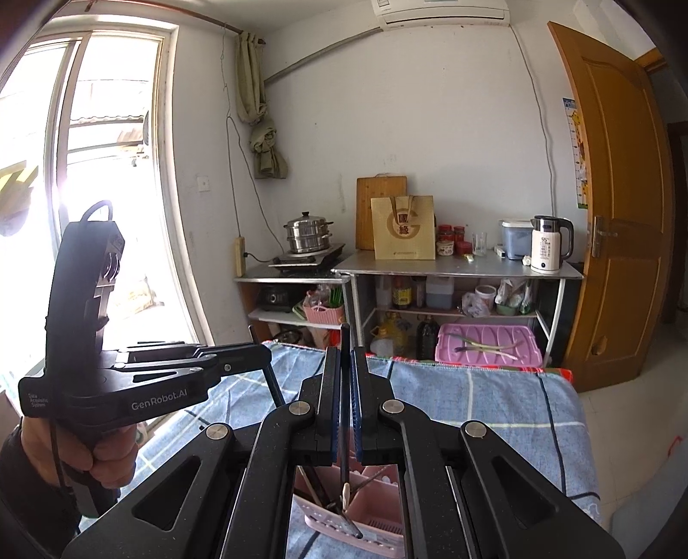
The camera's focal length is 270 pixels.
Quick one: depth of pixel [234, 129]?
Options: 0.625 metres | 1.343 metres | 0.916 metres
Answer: 1.343 metres
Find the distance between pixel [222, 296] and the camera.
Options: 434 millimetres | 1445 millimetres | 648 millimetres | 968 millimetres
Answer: 1445 millimetres
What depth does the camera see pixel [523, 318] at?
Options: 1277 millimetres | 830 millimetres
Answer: 1277 millimetres
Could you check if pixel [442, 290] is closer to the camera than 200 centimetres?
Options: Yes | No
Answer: Yes
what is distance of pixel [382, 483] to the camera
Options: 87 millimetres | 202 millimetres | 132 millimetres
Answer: 202 millimetres
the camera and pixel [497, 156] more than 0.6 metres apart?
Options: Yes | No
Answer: Yes
